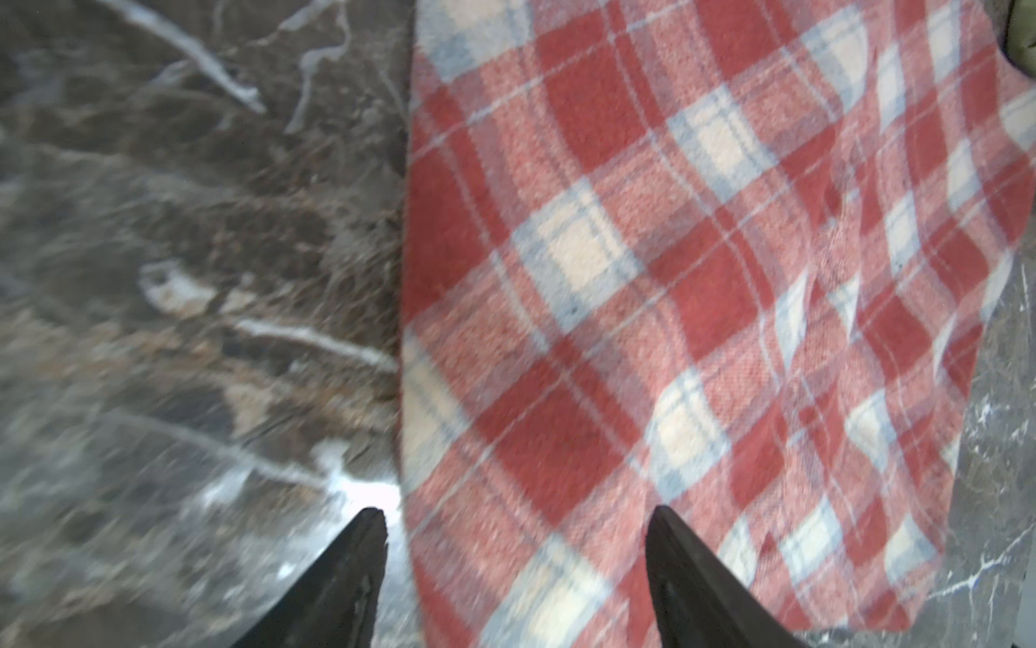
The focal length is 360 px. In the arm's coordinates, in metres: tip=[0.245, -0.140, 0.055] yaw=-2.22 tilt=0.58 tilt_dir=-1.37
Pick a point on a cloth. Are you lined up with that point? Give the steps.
Cloth: pixel (721, 194)
Spot straight below the gripper: (461, 463)
Error right in the image ≈ 0.115 m
Error up in the image ≈ 0.102 m
Image right, in the arm's axes = (cos(yaw), sin(yaw)) = (cos(-2.22), sin(-2.22)) = (-0.605, -0.797)
Image up, in the arm's axes = (-sin(yaw), cos(yaw)) = (0.797, -0.605)
Move = error right × image right + error up × image up = 0.115 × (-0.605, -0.797) + 0.102 × (0.797, -0.605) = (0.012, -0.153) m
Goal = tip + move = (0.245, -0.140) + (0.012, -0.153) = (0.257, -0.293) m
Length of the move = √(0.012² + (-0.153)²) = 0.153 m
Lined up (within 0.02 m)? 0.153 ≥ 0.02, so no
